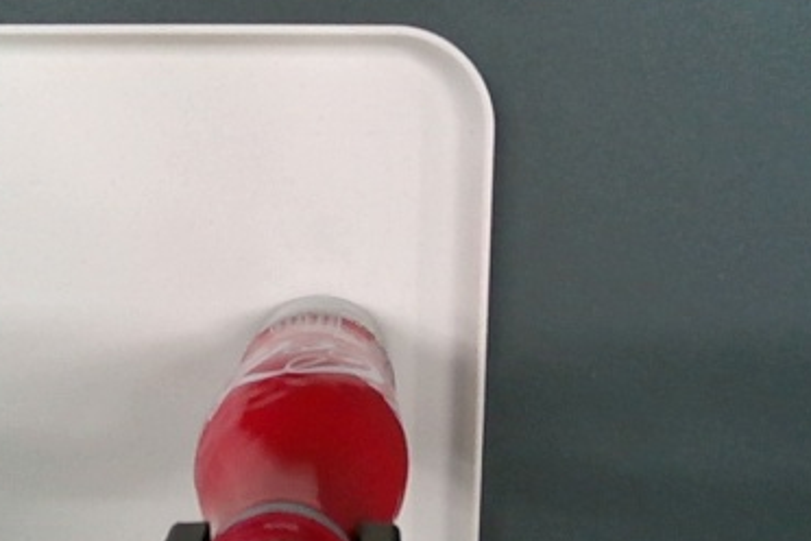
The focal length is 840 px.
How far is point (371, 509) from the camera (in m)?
0.176
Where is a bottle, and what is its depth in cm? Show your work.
Location: (304, 446)
Edges: (202, 503), (398, 511)
Size in the image = sqrt((398 - 202)^2 + (511 - 503)^2) = 196 px
Actual size: about 4.3 cm
Depth = focal length * actual size / size in the image = 840 * 4.3 / 196 = 18.4 cm
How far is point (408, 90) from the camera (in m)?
0.301
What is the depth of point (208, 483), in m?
0.181
